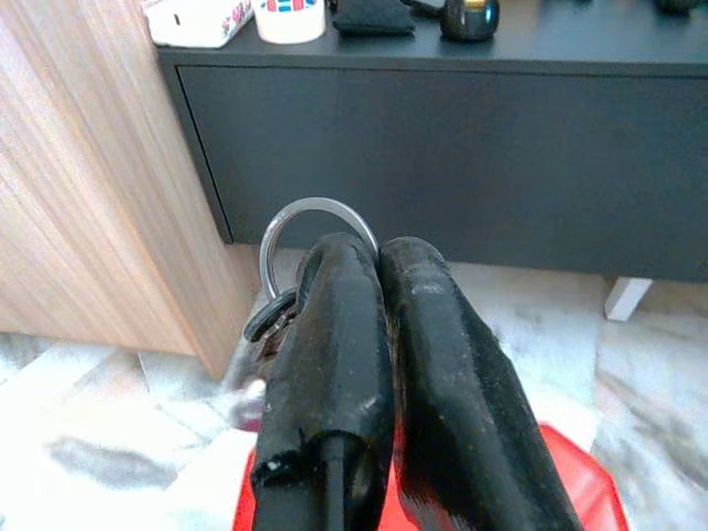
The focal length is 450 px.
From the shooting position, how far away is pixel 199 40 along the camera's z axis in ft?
1.80

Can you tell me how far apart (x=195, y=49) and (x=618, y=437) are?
0.89m

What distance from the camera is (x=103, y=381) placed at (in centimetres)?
88.3

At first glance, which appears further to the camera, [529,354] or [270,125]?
[529,354]

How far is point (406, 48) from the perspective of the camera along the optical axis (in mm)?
539

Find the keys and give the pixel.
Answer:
(290, 294)

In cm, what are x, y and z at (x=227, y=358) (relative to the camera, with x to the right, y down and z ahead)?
(-24.3, 19.8, 87.7)

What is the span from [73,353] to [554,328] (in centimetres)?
99.3

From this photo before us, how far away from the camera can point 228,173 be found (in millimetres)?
689

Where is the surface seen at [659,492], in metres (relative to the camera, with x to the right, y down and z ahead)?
(0.483, 0.368, 0.699)

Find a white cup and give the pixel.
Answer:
[290, 14]

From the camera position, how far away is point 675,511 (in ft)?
2.24

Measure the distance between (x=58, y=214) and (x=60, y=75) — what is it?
7.65 inches

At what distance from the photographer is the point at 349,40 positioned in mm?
560

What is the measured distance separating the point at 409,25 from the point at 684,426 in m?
0.79

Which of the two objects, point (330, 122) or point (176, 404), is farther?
point (176, 404)

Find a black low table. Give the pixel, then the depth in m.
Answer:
(464, 133), 0.580 m

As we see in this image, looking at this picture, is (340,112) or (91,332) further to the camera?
(91,332)

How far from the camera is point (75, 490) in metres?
0.75

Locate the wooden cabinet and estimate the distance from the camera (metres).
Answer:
[79, 177], 0.511 metres

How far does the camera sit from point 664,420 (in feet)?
2.54
